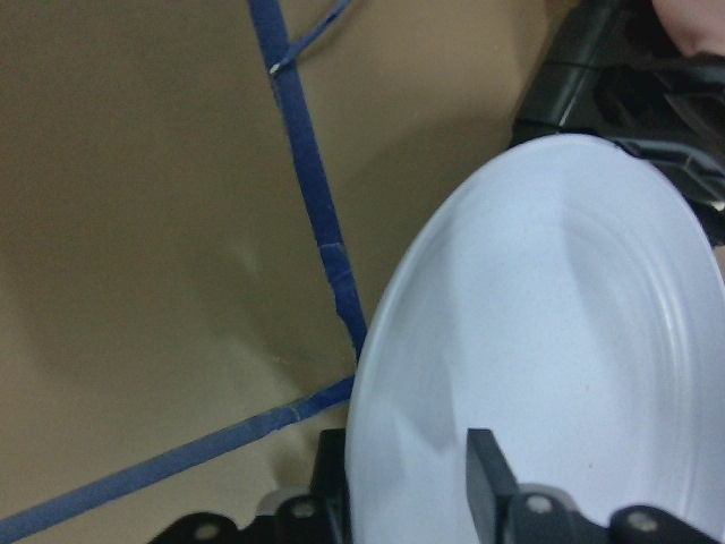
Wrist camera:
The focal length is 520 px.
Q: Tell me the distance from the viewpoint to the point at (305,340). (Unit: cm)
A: 19.7 centimetres
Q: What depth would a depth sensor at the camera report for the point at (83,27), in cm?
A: 15.2 centimetres
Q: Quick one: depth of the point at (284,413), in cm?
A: 20.1 centimetres
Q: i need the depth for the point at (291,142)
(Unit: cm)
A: 18.0 centimetres
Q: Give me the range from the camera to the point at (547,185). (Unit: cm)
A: 17.5 centimetres
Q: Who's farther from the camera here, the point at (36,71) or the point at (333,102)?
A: the point at (333,102)
